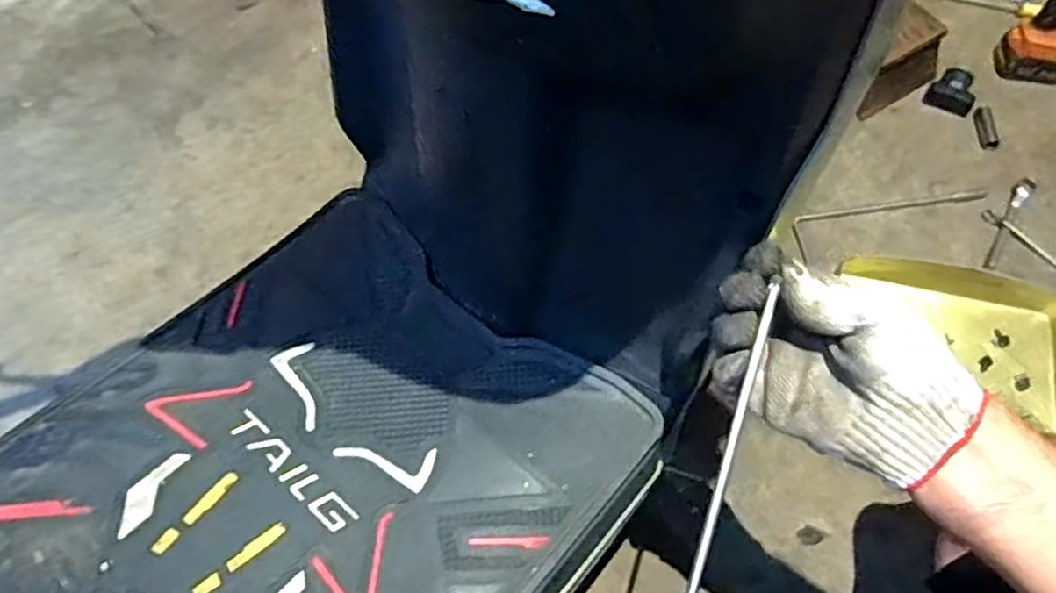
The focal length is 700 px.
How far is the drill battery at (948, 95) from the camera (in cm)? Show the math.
Opposite edges: (926, 89), (973, 106)
Physical size ≈ 8.3 cm
Size in the image = √((973 - 926)² + (106 - 89)²) = 50 px
Distance = focal length · physical size / size in the image = 700 · 8.3 / 50 = 116.2 cm
